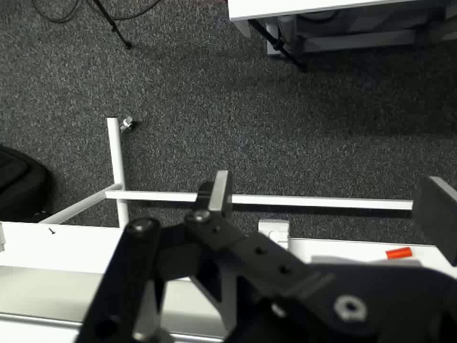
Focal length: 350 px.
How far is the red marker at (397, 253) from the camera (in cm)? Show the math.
True size ≈ 4.4 cm
Edges: (386, 256), (411, 251)
Size in the image = √((411 - 386)² + (256 - 251)²) = 25 px
Distance = focal length · true size / size in the image = 350 · 4.4 / 25 = 61.6 cm
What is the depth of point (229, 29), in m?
1.177
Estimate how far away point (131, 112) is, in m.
1.315
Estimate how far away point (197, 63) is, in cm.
122.5
